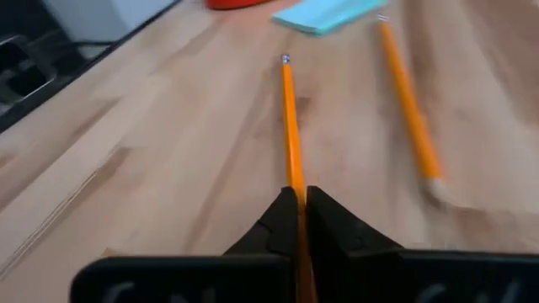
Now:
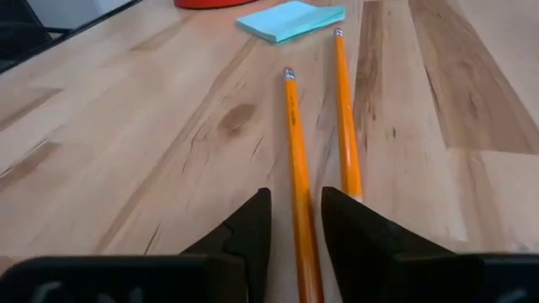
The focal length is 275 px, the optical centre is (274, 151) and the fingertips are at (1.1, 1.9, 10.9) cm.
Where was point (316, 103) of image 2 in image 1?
[371, 92]
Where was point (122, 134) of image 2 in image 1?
[186, 134]
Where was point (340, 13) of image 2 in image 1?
out of view
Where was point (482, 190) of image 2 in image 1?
out of view
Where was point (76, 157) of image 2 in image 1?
[149, 159]
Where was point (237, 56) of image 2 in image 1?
[281, 52]
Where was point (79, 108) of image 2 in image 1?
[141, 113]
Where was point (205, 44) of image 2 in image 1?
[244, 43]
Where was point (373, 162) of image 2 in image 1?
[445, 143]
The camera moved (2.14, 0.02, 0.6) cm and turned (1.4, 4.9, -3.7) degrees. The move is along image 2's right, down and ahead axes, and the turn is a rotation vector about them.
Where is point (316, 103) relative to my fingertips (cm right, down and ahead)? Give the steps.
Match in image 1: (371, 92)
Lens distortion: small
Corrected for the turn = (371, 92) rotated by (-1.4, -4.9, 3.7) degrees = (348, 106)
Parallax in x = 348 - 316 = 32 px
Pixels from centre = 348 - 274 = 74 px
Depth = (focal length * move right - pixels from centre * move ahead) / parallax = (275 * 2.14 - 74 * 0.6) / 32 = (588.5 - 44.4) / 32 = 544.1 / 32 = 17.0 cm
Right of the camera = (x - centre x) * depth / focal length = (316 - 274) * 17.0 / 275 = 2.6 cm
Down from the camera = (y - centre y) * depth / focal length = (103 - 151) * 17.0 / 275 = -3.0 cm
From the fingertips = (right, down, depth) - fingertips = (2.6, -3.0, 17.0) - (1.1, 1.9, 10.9) = (1.5, -4.9, 6.1) cm
If I closed now, would that point be between the fingertips? no
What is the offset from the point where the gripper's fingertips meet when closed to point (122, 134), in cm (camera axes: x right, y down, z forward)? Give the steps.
Match in image 1: (186, 134)
Lens distortion: small
Corrected for the turn = (186, 134) rotated by (-1.4, -4.9, 3.7) degrees = (161, 134)
Parallax in x = 161 - 122 = 39 px
Pixels from centre = 161 - 274 = -113 px
Depth = (focal length * move right - pixels from centre * move ahead) / parallax = (275 * 2.14 - (-113) * 0.6) / 39 = (588.5 - (-67.8)) / 39 = 656.3 / 39 = 16.8 cm
Right of the camera = (x - centre x) * depth / focal length = (122 - 274) * 16.8 / 275 = -9.3 cm
Down from the camera = (y - centre y) * depth / focal length = (134 - 151) * 16.8 / 275 = -1.0 cm
From the fingertips = (right, down, depth) - fingertips = (-9.3, -1.0, 16.8) - (1.1, 1.9, 10.9) = (-10.4, -2.9, 5.9) cm
If I closed now, would that point be between the fingertips? no
